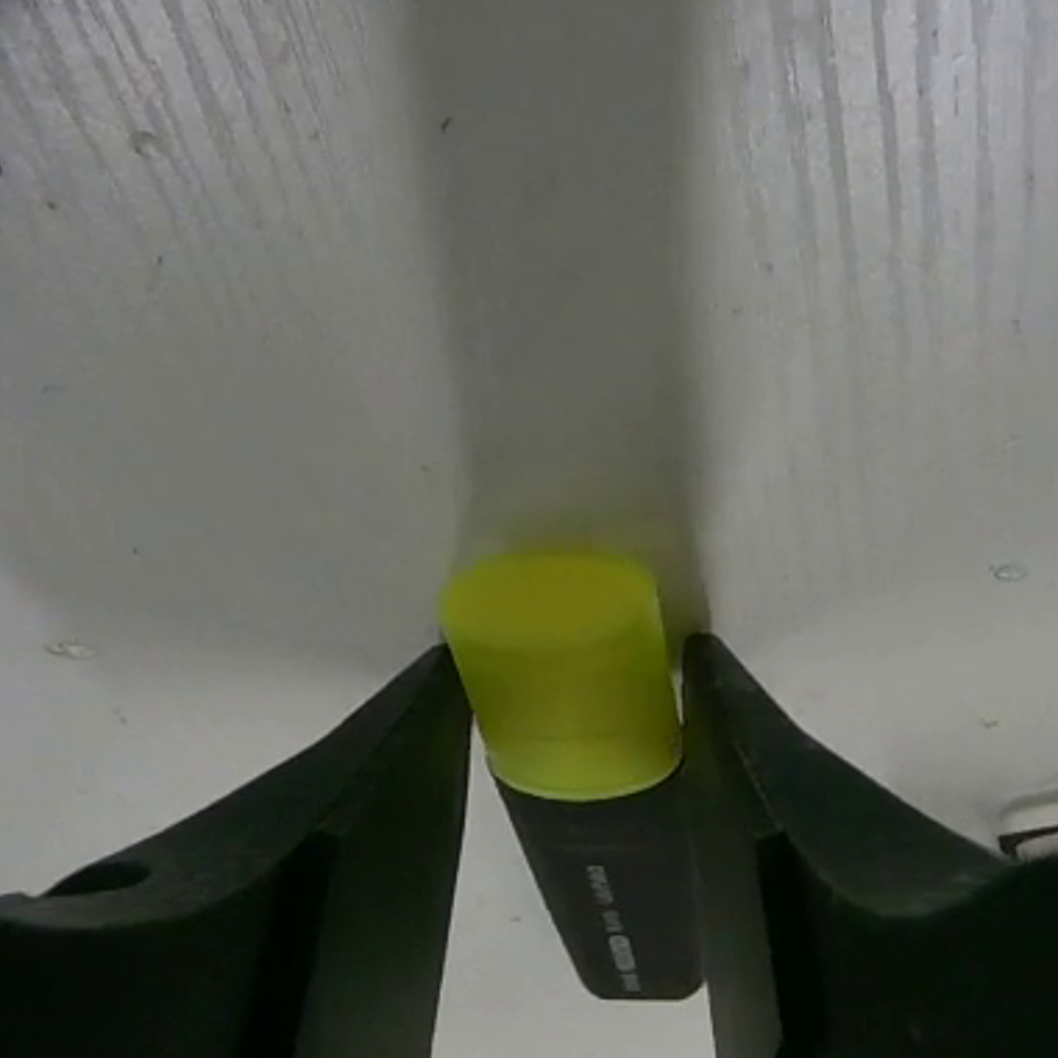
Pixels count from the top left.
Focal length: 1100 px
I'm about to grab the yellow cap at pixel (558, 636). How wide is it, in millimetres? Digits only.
25
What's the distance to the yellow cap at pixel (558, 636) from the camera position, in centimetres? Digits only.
13.0
